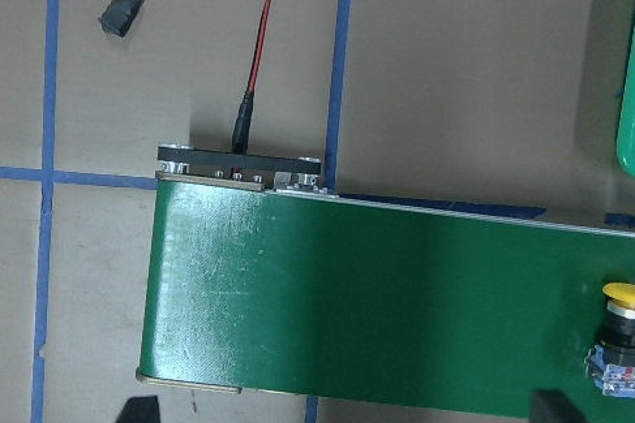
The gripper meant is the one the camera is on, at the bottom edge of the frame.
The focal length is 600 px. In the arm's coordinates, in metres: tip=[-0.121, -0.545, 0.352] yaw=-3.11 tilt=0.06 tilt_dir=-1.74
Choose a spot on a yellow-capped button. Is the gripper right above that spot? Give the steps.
Yellow-capped button: pixel (633, 297)
Where the gripper would land: (308, 247)
Gap right in the picture ≈ 0.232 m
Gap up in the picture ≈ -0.038 m
Picture right, in the arm's axes = (cos(yaw), sin(yaw)) = (cos(-3.11), sin(-3.11)) = (-1.000, -0.032)
Picture up, in the arm's axes = (-sin(yaw), cos(yaw)) = (0.032, -1.000)
Move = gap right × picture right + gap up × picture up = 0.232 × (-1.000, -0.032) + (-0.038) × (0.032, -1.000) = (-0.233, 0.031) m
Target = tip + move = (-0.121, -0.545) + (-0.233, 0.031) = (-0.354, -0.514) m
Distance to move = √((-0.233)² + 0.031²) = 0.235 m
Lined up (within 0.02 m)? 0.235 ≥ 0.02, so no
